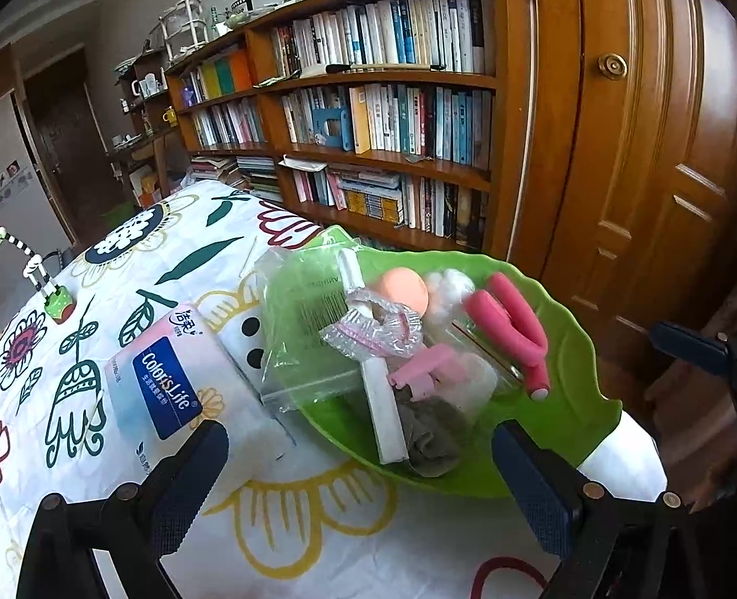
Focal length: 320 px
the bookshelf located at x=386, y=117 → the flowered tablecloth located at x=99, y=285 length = 79.9cm
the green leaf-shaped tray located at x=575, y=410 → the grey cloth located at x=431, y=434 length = 9.6cm
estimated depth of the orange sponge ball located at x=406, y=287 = 20.4cm
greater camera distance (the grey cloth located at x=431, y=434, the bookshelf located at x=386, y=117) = the bookshelf
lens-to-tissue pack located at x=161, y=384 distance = 15.6cm
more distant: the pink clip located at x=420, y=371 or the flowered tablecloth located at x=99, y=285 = the flowered tablecloth
